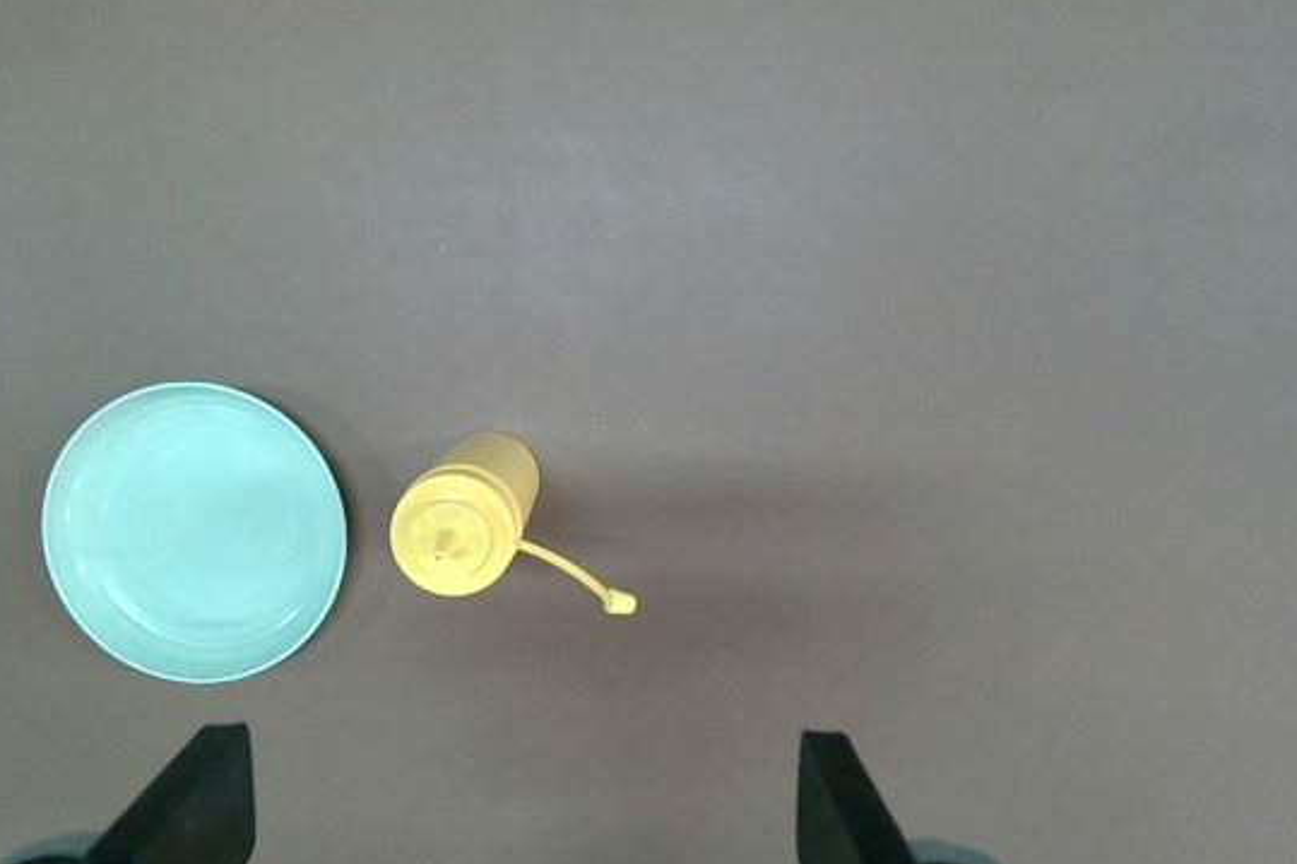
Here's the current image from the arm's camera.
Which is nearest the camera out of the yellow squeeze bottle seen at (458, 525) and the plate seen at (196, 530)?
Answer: The yellow squeeze bottle.
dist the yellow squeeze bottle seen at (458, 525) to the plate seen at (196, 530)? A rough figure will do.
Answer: Approx. 26 cm.
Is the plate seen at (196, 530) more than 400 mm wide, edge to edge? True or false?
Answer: False.
